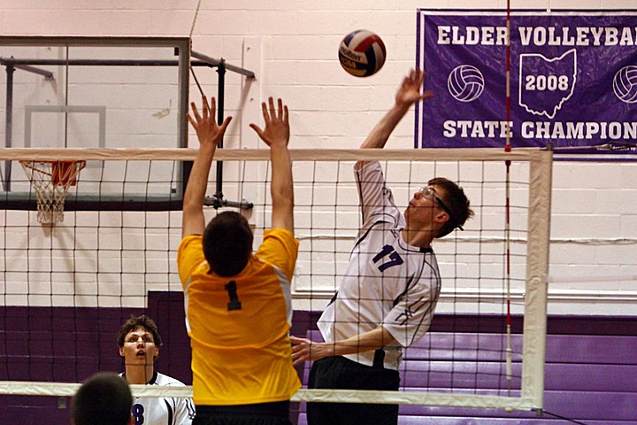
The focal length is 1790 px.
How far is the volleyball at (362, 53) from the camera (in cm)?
971.1
